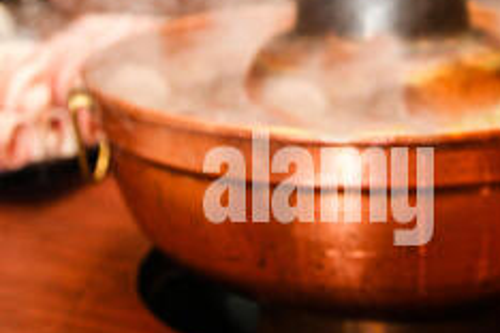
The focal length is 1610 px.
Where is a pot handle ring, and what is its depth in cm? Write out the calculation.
Position in the image: (82, 150)
Edges: (75, 88), (99, 180)
Apparent size = sqrt((99 - 75)^2 + (180 - 88)^2) = 95 px
Actual size: about 5.0 cm
Distance from the camera = focal length * actual size / apparent size = 1610 * 5.0 / 95 = 84.7 cm
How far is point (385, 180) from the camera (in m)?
0.686
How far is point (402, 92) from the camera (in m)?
0.742
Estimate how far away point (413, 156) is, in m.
0.679
